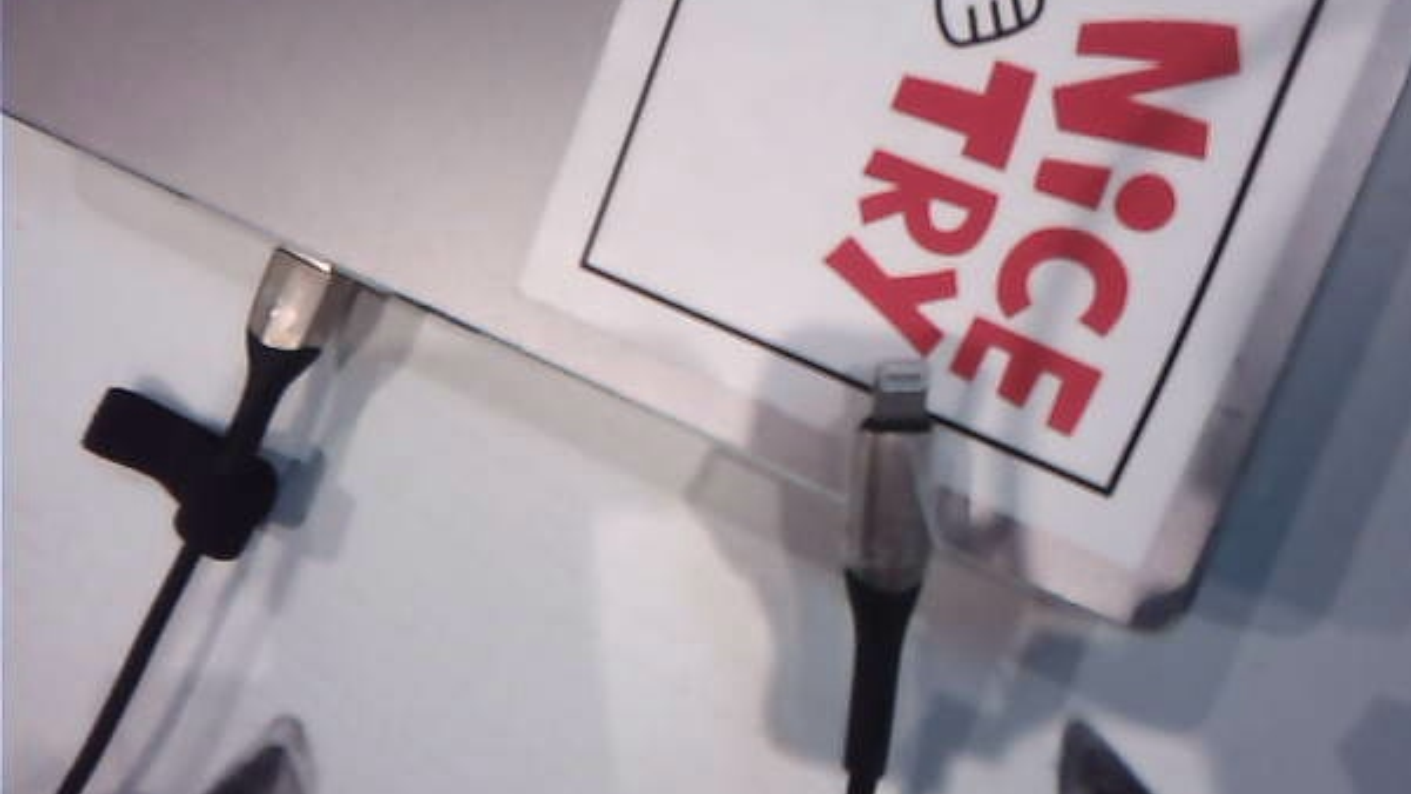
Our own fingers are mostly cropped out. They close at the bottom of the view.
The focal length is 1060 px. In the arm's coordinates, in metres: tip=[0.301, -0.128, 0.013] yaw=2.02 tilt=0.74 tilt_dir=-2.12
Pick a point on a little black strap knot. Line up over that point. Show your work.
Little black strap knot: at (198, 461)
Going straight down, the gripper lands at: (833, 689)
Gap right in the picture ≈ -0.126 m
Gap up in the picture ≈ 0.024 m
Picture right, in the arm's axes = (cos(yaw), sin(yaw)) = (cos(2.02), sin(2.02)) = (-0.434, 0.901)
Picture up, in the arm's axes = (-sin(yaw), cos(yaw)) = (-0.901, -0.434)
Move = gap right · picture right + gap up · picture up = -0.126 · (-0.434, 0.901) + 0.024 · (-0.901, -0.434) = (0.033, -0.124) m
Target = tip + move = (0.301, -0.128) + (0.033, -0.124) = (0.334, -0.252) m
Length of the move = √(0.033² + (-0.124)²) = 0.128 m
Already lined up (within 0.02 m)? 0.128 ≥ 0.02, so no
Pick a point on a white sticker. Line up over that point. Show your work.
White sticker: at (1013, 106)
Going straight down, the gripper lands at: (833, 689)
Gap right in the picture ≈ 0.021 m
Gap up in the picture ≈ 0.071 m
Picture right, in the arm's axes = (cos(yaw), sin(yaw)) = (cos(2.02), sin(2.02)) = (-0.434, 0.901)
Picture up, in the arm's axes = (-sin(yaw), cos(yaw)) = (-0.901, -0.434)
Move = gap right · picture right + gap up · picture up = 0.021 · (-0.434, 0.901) + 0.071 · (-0.901, -0.434) = (-0.073, -0.012) m
Target = tip + move = (0.301, -0.128) + (-0.073, -0.012) = (0.228, -0.140) m
Length of the move = √((-0.073)² + (-0.012)²) = 0.074 m
Already lined up (within 0.02 m)? 0.074 ≥ 0.02, so no
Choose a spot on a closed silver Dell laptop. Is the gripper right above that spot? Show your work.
Closed silver Dell laptop: at (329, 12)
Going straight down, the gripper lands at: (833, 689)
Gap right in the picture ≈ -0.083 m
Gap up in the picture ≈ 0.095 m
Picture right, in the arm's axes = (cos(yaw), sin(yaw)) = (cos(2.02), sin(2.02)) = (-0.434, 0.901)
Picture up, in the arm's axes = (-sin(yaw), cos(yaw)) = (-0.901, -0.434)
Move = gap right · picture right + gap up · picture up = -0.083 · (-0.434, 0.901) + 0.095 · (-0.901, -0.434) = (-0.050, -0.116) m
Target = tip + move = (0.301, -0.128) + (-0.050, -0.116) = (0.251, -0.244) m
Length of the move = √((-0.050)² + (-0.116)²) = 0.126 m
Lined up (within 0.02 m)? 0.126 ≥ 0.02, so no
